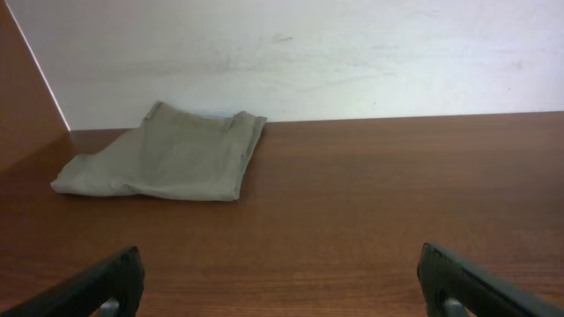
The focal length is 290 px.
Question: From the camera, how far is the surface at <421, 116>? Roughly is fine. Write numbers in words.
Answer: Six hundred nine millimetres

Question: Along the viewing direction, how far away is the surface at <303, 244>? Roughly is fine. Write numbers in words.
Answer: Three hundred thirty-one millimetres

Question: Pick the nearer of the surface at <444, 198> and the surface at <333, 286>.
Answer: The surface at <333, 286>

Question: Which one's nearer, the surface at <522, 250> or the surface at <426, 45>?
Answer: The surface at <522, 250>

